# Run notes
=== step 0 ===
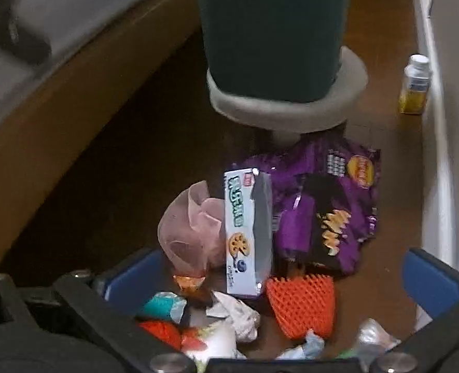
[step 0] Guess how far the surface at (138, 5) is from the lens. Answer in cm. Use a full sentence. The surface at (138, 5) lies at roughly 59.2 centimetres from the camera.
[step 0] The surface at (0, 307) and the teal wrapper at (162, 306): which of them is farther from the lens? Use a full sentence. Of the surface at (0, 307) and the teal wrapper at (162, 306), the more remote from the camera is the teal wrapper at (162, 306).
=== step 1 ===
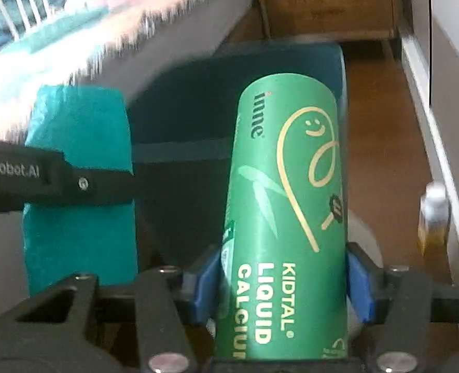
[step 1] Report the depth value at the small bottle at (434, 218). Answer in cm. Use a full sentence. Looking through the camera, the small bottle at (434, 218) is about 60.6 centimetres away.
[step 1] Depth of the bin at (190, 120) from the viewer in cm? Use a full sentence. The distance between the lens and the bin at (190, 120) is 47.9 centimetres.
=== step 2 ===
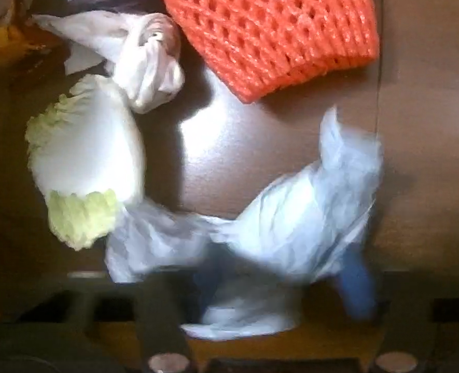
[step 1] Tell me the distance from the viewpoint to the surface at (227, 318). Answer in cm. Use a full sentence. The estimated depth of the surface at (227, 318) from the camera is 11.3 centimetres.
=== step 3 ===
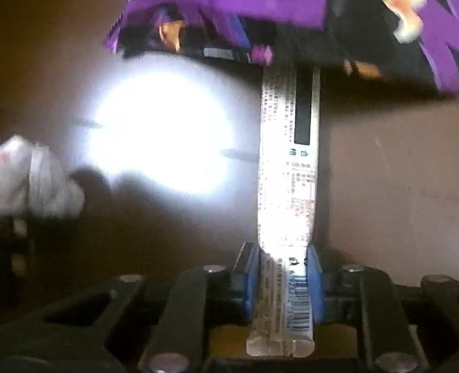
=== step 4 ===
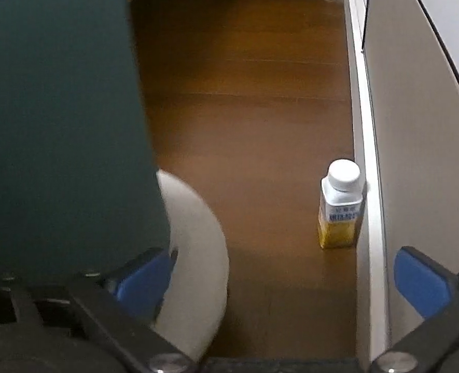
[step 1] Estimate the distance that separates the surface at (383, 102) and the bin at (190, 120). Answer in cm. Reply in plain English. Straight-line distance, the surface at (383, 102) to the bin at (190, 120): 80.8 centimetres.
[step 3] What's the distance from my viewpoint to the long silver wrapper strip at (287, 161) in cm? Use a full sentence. The long silver wrapper strip at (287, 161) has a depth from the camera of 14.5 centimetres.
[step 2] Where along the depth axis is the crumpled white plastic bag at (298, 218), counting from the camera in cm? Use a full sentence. The camera is separated from the crumpled white plastic bag at (298, 218) by 12.8 centimetres.
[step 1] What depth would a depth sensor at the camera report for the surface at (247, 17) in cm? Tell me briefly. The surface at (247, 17) is at a depth of 116.3 centimetres.
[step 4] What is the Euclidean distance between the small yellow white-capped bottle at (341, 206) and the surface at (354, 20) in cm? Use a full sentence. A straight line from the small yellow white-capped bottle at (341, 206) to the surface at (354, 20) would be 50.0 centimetres long.
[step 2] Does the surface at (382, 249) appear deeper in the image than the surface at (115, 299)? yes
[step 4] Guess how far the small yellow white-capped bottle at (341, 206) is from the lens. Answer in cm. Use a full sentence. The z-distance from the camera to the small yellow white-capped bottle at (341, 206) is 45.3 centimetres.
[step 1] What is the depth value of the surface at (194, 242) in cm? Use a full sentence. Measured from the camera, the surface at (194, 242) is 35.7 centimetres away.
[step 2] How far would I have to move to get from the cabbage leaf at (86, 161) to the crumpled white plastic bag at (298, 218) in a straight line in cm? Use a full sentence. The straight-line distance between the cabbage leaf at (86, 161) and the crumpled white plastic bag at (298, 218) is 9.8 centimetres.
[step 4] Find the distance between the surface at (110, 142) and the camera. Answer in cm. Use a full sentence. From where the picture was taken, the surface at (110, 142) is about 20.8 centimetres away.
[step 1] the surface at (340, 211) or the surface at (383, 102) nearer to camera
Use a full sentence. In the depth comparison of the surface at (340, 211) and the surface at (383, 102), the closer one is the surface at (340, 211).
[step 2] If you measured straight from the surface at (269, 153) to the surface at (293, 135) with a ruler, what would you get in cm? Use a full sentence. Going straight from the surface at (269, 153) to the surface at (293, 135) covers 1.4 centimetres.
